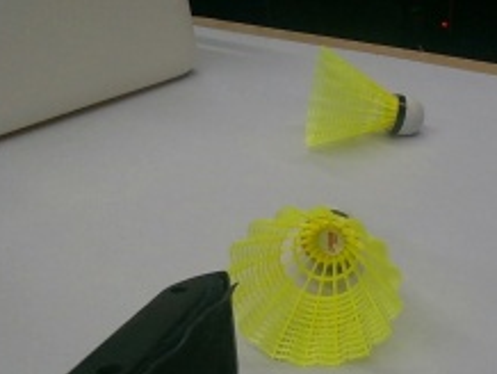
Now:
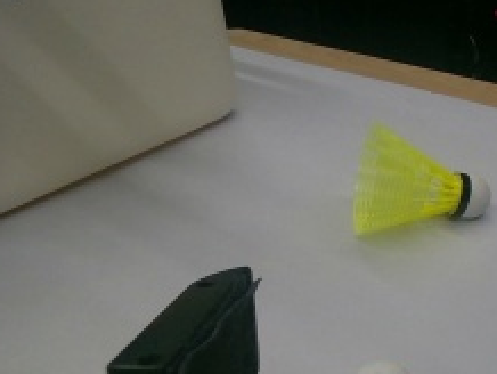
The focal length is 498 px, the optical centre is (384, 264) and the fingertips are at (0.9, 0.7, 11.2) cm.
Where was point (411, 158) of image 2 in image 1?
[354, 75]
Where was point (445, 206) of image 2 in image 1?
[385, 121]
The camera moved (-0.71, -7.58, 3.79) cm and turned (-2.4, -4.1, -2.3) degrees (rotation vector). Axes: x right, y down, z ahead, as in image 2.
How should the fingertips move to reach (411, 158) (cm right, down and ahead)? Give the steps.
In image 1: (354, 75)
Lens distortion: small
With the camera's turn undone = (354, 75) rotated by (2.4, 4.1, 2.3) degrees = (398, 51)
Parallax in y = 51 - 158 = -107 px
Pixels from centre = 51 - 264 = -213 px
Depth = (focal length * move down - pixels from centre * move ahead) / parallax = (498 * (-7.58) - (-213) * 3.79) / (-107) = (-3774.84 - (-807.27)) / (-107) = -2967.57 / (-107) = 27.7 cm
Right of the camera = (x - centre x) * depth / focal length = (411 - 384) * 27.7 / 498 = 1.5 cm
Down from the camera = (y - centre y) * depth / focal length = (158 - 264) * 27.7 / 498 = -5.9 cm
Offset = (right, down, depth) - fingertips = (1.5, -5.9, 27.7) - (0.9, 0.7, 11.2) = (0.6, -6.6, 16.5) cm
Is that point where the fingertips would close? no
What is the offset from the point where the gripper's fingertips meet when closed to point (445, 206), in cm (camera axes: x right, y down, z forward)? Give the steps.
In image 1: (385, 121)
Lens distortion: small
With the camera's turn undone = (385, 121) rotated by (2.4, 4.1, 2.3) degrees = (427, 99)
Parallax in y = 99 - 206 = -107 px
Pixels from centre = 99 - 264 = -165 px
Depth = (focal length * move down - pixels from centre * move ahead) / parallax = (498 * (-7.58) - (-165) * 3.79) / (-107) = (-3774.84 - (-625.35)) / (-107) = -3149.49 / (-107) = 29.4 cm
Right of the camera = (x - centre x) * depth / focal length = (445 - 384) * 29.4 / 498 = 3.6 cm
Down from the camera = (y - centre y) * depth / focal length = (206 - 264) * 29.4 / 498 = -3.4 cm
Offset = (right, down, depth) - fingertips = (3.6, -3.4, 29.4) - (0.9, 0.7, 11.2) = (2.7, -4.1, 18.2) cm
Is that point where the fingertips would close? no
